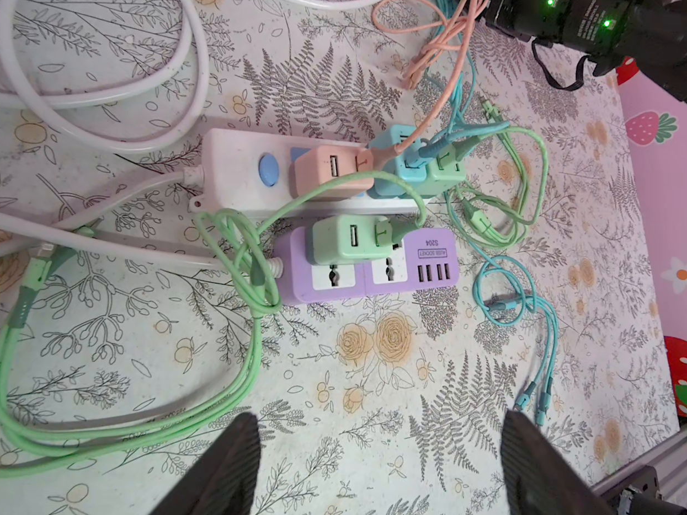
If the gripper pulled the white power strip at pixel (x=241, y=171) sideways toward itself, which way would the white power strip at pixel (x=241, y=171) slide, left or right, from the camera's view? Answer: right
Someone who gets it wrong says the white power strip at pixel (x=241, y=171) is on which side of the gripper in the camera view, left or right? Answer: right
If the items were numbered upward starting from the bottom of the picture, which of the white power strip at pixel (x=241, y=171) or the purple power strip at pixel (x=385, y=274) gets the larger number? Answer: the white power strip
